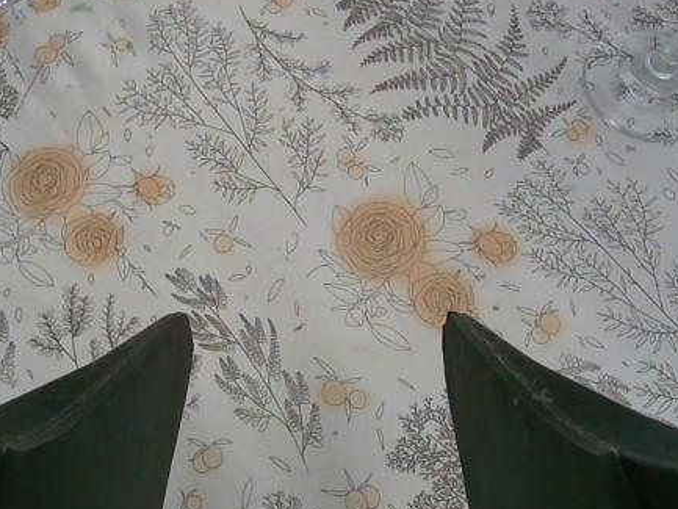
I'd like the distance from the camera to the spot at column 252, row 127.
32.1 centimeters

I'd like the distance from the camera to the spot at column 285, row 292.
29.3 centimeters

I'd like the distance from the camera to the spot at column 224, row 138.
31.8 centimeters

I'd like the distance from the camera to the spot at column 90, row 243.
29.7 centimeters

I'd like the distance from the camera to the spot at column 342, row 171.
31.4 centimeters

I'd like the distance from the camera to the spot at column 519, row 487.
9.5 centimeters

